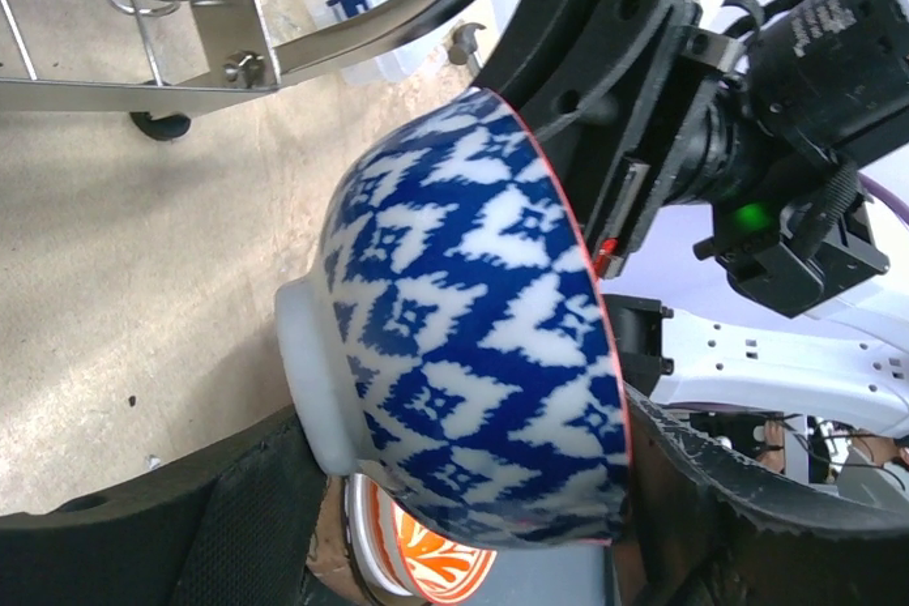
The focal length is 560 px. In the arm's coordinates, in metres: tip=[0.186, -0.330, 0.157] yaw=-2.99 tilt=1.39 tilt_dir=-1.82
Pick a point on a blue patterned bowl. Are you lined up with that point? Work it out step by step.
Blue patterned bowl: at (447, 344)
Spot straight below the gripper: (114, 412)
Offset right in the image ~ -0.056 m (as if seen from straight overhead; perspective puts the point's pixel right of the landing spot)
Offset up in the image ~ 0.000 m
Image right, in the arm's axes = (cos(yaw), sin(yaw)) = (cos(-2.99), sin(-2.99)) = (-0.989, -0.151)
Image up, in the arm's axes = (-sin(yaw), cos(yaw)) = (0.151, -0.989)
Move = offset right * image right + offset up * image up = -0.056 * (-0.989, -0.151) + 0.000 * (0.151, -0.989) = (0.055, 0.008) m
Target = tip + move = (0.186, -0.330) + (0.055, 0.008) = (0.241, -0.322) m
Distance to move = sqrt(0.055**2 + 0.008**2) = 0.056 m
Lined up (within 0.02 m)? 0.056 >= 0.02, so no
